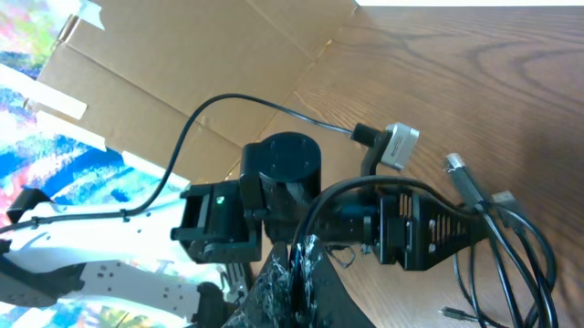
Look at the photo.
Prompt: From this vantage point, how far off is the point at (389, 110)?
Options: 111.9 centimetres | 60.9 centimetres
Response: 60.9 centimetres

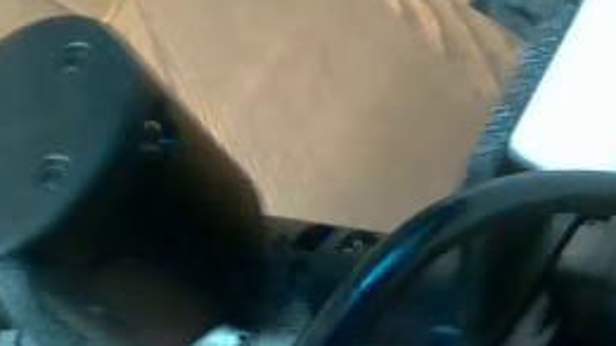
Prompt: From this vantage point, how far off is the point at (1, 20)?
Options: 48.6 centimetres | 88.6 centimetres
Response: 88.6 centimetres

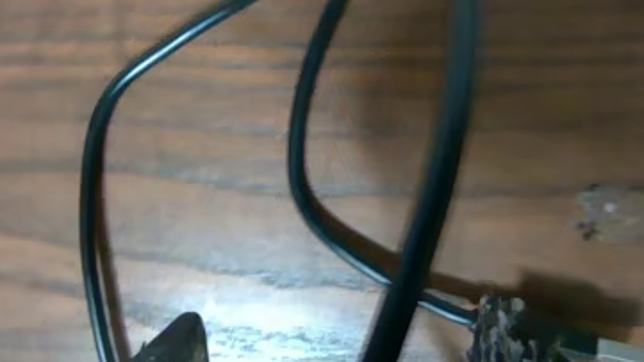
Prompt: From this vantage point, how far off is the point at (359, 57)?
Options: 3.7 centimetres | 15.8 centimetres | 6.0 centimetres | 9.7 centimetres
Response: 15.8 centimetres

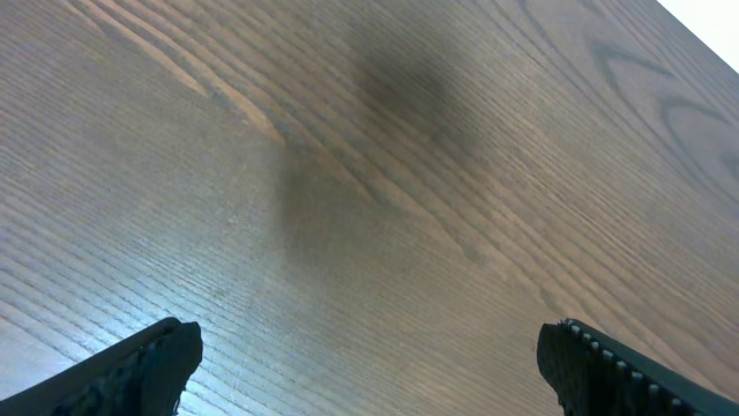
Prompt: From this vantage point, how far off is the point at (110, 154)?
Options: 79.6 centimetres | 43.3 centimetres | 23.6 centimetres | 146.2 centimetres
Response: 23.6 centimetres

